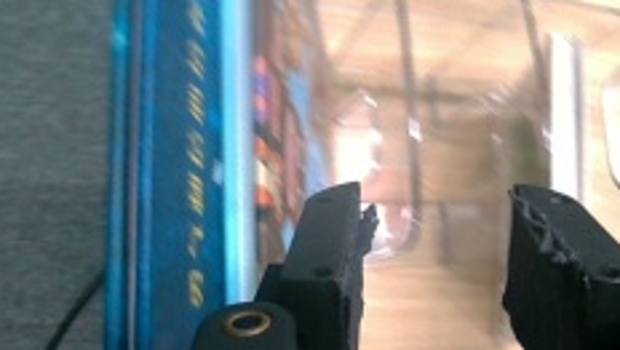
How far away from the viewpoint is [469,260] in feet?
1.368

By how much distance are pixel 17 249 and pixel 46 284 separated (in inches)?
2.68

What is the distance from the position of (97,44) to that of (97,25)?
0.033m

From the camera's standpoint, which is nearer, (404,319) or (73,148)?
(404,319)

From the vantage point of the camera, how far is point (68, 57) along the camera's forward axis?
1015 mm

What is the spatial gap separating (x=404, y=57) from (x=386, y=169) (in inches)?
4.99

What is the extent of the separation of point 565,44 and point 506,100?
5.26 inches

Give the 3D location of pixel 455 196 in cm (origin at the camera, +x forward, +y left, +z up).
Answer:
(42.6, -10.9, -1.6)

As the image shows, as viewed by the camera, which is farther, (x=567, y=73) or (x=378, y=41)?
(x=378, y=41)

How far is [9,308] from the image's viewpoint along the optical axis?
2.975 feet

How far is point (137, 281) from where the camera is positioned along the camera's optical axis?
0.097 m

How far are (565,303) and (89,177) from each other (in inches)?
38.55

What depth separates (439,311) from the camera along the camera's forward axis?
0.402 meters

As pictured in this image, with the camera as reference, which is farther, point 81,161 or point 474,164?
point 81,161

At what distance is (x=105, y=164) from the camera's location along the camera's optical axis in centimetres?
99.0

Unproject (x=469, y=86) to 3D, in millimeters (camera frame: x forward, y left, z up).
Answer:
(450, -125, 69)

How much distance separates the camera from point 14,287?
0.916m

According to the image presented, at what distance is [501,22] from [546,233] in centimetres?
28.9

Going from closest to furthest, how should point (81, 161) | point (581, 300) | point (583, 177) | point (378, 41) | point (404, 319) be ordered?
point (581, 300), point (583, 177), point (404, 319), point (378, 41), point (81, 161)

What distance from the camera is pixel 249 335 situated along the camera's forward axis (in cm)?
7.0

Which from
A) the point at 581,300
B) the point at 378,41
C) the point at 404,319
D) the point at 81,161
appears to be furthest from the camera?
the point at 81,161

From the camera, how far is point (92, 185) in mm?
978

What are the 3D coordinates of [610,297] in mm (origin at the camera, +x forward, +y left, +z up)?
(72, -40, -16)
